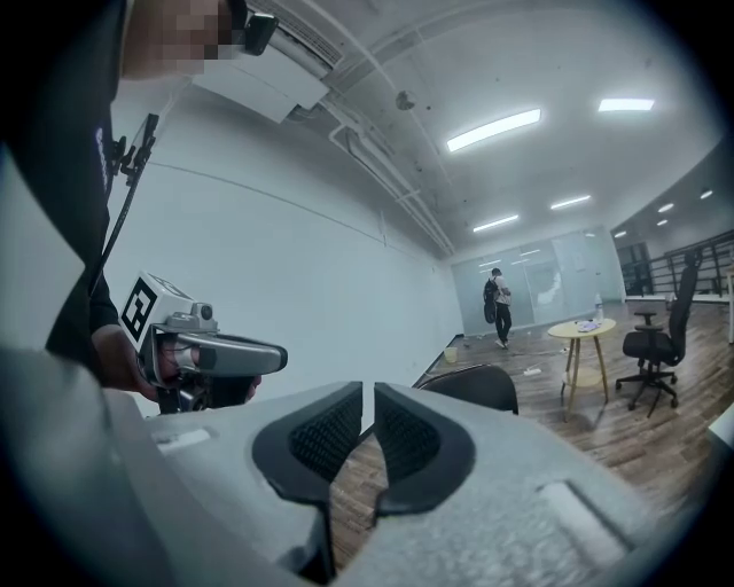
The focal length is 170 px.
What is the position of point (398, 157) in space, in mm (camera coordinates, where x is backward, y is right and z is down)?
(-2201, 441, -2117)

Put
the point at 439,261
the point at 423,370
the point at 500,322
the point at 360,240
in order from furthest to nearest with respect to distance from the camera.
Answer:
1. the point at 439,261
2. the point at 500,322
3. the point at 423,370
4. the point at 360,240

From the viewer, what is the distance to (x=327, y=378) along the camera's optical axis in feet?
3.866

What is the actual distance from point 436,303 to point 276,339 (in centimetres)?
333.5

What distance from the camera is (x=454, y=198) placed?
3.630 meters

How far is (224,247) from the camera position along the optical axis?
80.0 cm

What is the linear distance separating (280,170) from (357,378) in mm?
1892

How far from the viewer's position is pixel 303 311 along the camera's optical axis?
115.7 cm

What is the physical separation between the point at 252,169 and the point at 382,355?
79.93 inches

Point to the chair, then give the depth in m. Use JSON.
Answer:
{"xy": [475, 386], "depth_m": 0.452}

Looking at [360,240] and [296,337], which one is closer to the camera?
[296,337]

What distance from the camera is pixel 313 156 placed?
4.808 feet

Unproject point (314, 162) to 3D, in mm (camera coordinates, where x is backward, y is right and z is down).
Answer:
(-1473, -567, -1382)

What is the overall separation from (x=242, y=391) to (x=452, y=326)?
5004 millimetres

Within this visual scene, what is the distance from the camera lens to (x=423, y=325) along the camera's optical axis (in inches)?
110.95

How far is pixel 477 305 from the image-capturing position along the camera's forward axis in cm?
455.5

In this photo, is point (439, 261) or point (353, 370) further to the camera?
point (439, 261)

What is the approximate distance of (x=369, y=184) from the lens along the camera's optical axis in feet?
7.566
